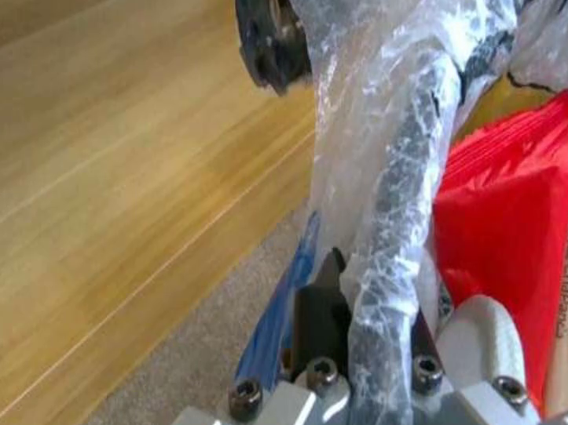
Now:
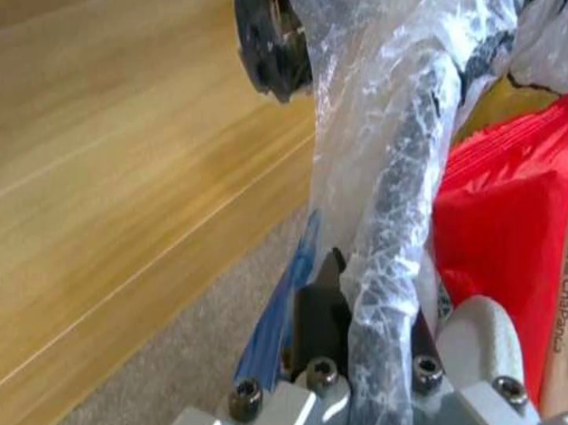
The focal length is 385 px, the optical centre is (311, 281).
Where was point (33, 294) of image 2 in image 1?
[63, 295]
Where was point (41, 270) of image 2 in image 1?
[69, 273]
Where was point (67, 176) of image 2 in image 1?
[87, 180]
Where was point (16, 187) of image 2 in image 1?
[40, 193]
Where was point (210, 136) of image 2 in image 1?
[220, 134]
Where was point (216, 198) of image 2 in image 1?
[228, 196]
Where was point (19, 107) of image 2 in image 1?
[38, 115]
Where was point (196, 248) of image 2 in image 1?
[211, 244]
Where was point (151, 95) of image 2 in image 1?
[162, 96]
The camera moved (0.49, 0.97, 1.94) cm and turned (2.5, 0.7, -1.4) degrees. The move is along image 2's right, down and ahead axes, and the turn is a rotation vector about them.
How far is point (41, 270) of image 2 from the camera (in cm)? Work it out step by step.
Same point in image 1: (69, 273)
Lens distortion: small
Corrected for the turn = (69, 273) rotated by (-2.5, -0.7, 1.4) degrees = (63, 284)
Disparity in x = 63 - 41 = 22 px
Pixels from centre = 63 - 311 = -248 px
Depth = (focal length · move right - pixels from centre · move ahead) / disparity = (385 · 0.49 - (-248) · 1.94) / 22 = (188.65 - (-481.12)) / 22 = 669.77 / 22 = 30.4 cm
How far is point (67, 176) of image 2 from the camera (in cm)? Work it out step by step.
Same point in image 1: (87, 180)
Lens distortion: small, but non-square pixels can throw off triangulation
Depth ≈ 34.2 cm
